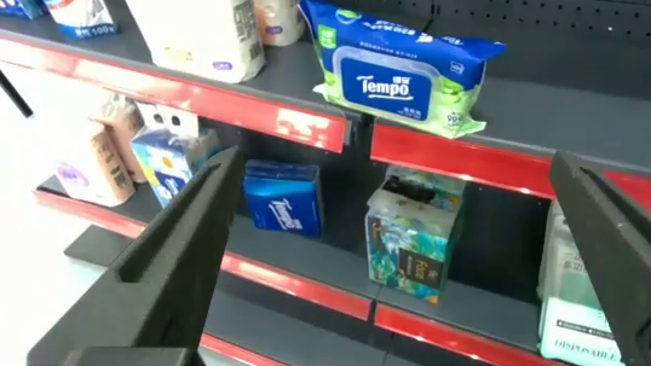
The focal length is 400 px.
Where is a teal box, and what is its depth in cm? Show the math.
Position in the image: (409, 240)
Edges: (366, 218), (451, 243)
Apparent size = √((451 − 366)² + (243 − 218)²) = 89 px
Actual size ≈ 13.8 cm
Depth = focal length × actual size / apparent size = 400 × 13.8 / 89 = 62.0 cm
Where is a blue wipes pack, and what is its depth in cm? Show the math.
Position in the image: (399, 71)
Edges: (317, 53), (479, 91)
Apparent size = √((479 − 317)² + (91 − 53)²) = 166 px
Actual size ≈ 17.2 cm
Depth = focal length × actual size / apparent size = 400 × 17.2 / 166 = 41.4 cm
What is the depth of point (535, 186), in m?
0.402
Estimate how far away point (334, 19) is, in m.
0.390
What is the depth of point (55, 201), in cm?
99.9
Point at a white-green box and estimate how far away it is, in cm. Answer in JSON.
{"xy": [583, 307], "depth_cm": 63.3}
